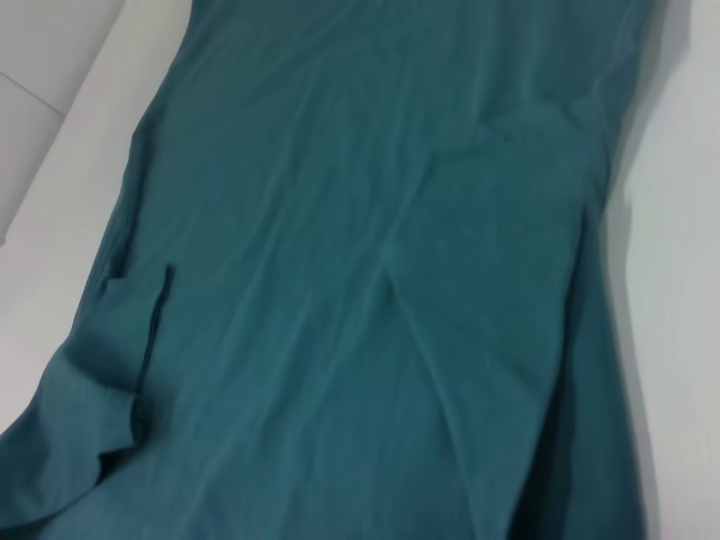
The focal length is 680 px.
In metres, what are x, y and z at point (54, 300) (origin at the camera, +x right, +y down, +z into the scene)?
(-0.295, 0.026, 0.651)

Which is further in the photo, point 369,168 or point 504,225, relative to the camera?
point 369,168

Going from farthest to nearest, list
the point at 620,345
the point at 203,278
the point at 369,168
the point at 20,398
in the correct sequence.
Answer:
the point at 20,398 → the point at 203,278 → the point at 369,168 → the point at 620,345

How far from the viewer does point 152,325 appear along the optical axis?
473 millimetres

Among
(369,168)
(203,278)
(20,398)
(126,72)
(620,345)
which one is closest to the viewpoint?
(620,345)

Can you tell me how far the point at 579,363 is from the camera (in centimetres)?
25.4

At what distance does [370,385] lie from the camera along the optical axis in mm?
308

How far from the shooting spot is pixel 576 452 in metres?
0.244

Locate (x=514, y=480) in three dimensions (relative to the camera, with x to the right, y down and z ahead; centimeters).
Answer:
(5.3, 7.4, 24.4)

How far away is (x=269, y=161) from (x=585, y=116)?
247mm

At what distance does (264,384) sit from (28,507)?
209 mm

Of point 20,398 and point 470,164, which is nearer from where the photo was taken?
point 470,164

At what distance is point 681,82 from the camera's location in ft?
0.932

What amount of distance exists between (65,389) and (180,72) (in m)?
0.373

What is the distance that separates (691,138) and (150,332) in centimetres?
35.3

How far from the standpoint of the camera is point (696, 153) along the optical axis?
0.266 m

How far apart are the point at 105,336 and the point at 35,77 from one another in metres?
0.637

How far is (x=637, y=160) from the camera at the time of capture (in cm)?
28.1

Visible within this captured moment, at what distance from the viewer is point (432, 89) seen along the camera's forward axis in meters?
0.391

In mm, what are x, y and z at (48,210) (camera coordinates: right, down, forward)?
(-374, -73, 812)

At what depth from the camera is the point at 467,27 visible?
40.0cm

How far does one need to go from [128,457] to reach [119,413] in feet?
0.096

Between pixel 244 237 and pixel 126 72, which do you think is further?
pixel 126 72
